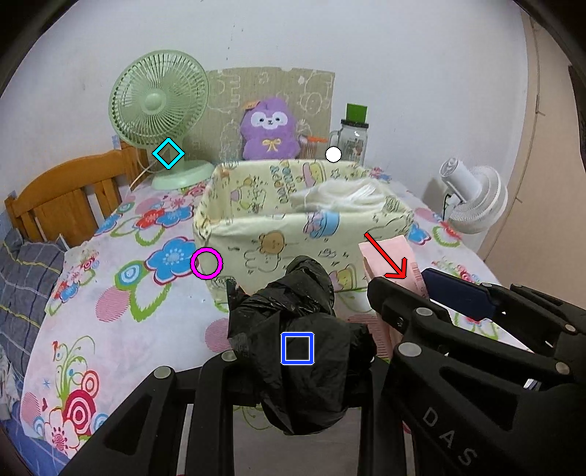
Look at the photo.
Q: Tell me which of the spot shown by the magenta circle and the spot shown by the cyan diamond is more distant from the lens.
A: the spot shown by the cyan diamond
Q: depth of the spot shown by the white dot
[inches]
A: about 22.7 in
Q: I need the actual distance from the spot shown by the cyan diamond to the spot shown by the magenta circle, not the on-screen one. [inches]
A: about 22.2 in
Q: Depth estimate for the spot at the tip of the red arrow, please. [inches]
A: about 4.9 in
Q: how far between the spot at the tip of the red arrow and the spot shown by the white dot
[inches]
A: about 21.3 in
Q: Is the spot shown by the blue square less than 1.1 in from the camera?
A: no
